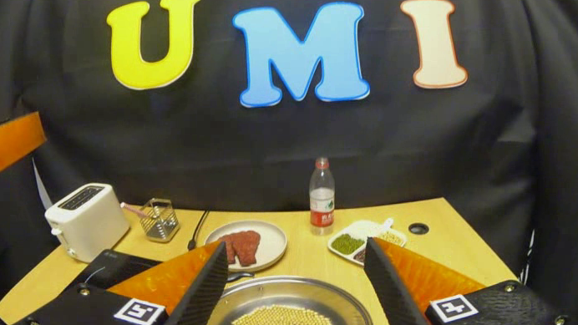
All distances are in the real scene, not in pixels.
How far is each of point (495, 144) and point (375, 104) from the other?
0.415 m

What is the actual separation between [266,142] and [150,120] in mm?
351

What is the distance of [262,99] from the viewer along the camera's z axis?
67.5cm

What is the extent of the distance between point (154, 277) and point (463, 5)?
0.914 m

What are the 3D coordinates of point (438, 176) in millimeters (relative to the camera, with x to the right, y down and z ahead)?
(450, 59, 716)

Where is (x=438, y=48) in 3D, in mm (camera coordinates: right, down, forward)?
(414, -341, 586)

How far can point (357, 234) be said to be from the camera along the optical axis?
62.9cm

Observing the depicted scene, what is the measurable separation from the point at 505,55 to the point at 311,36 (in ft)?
2.021

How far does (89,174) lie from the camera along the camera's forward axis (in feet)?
2.391

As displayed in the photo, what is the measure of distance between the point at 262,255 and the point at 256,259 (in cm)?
2.7

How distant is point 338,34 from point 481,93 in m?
0.466

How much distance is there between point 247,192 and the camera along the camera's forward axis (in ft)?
2.549

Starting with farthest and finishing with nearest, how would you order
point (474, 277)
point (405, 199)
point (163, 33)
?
point (405, 199) → point (163, 33) → point (474, 277)

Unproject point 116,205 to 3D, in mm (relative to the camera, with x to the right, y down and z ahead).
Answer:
(-469, 148, 615)

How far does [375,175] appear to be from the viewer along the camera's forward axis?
28.89 inches

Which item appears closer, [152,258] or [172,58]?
[152,258]

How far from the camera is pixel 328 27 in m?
0.597

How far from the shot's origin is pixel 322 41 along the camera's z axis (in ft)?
2.009

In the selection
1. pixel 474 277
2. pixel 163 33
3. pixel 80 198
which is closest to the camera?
pixel 474 277

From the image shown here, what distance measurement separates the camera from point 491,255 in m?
0.446

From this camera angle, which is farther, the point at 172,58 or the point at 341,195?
the point at 341,195

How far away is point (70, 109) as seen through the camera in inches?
25.50

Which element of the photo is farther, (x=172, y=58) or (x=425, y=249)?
(x=172, y=58)
